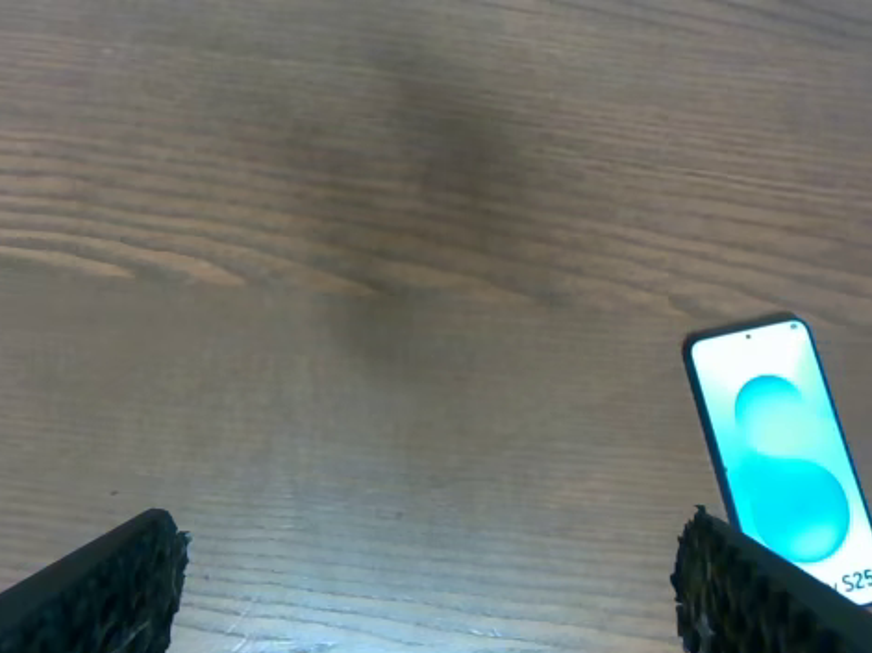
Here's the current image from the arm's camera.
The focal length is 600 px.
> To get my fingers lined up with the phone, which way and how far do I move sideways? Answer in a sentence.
Compared with the fingertips, the phone sits off to the side by 192 millimetres right.
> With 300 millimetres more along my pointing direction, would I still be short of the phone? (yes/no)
No.
